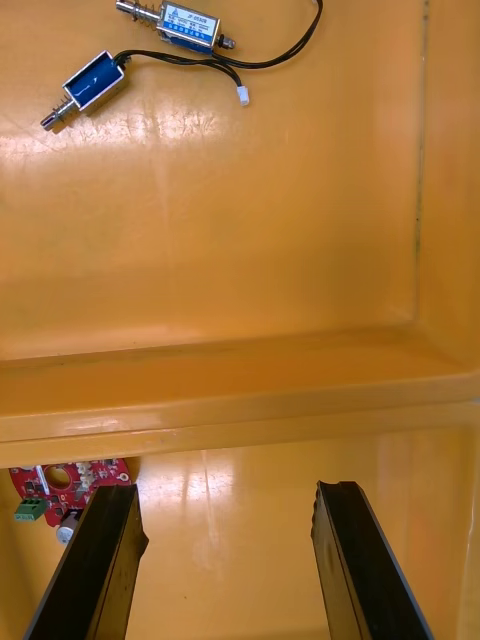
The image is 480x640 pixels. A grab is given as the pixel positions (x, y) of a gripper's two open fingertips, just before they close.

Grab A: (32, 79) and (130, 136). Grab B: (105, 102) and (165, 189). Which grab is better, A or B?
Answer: A

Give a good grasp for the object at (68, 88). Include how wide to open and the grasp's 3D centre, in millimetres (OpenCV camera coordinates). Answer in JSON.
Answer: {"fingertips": [[70, 59], [114, 122]], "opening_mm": 38, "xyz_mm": [-74, -118, 210]}

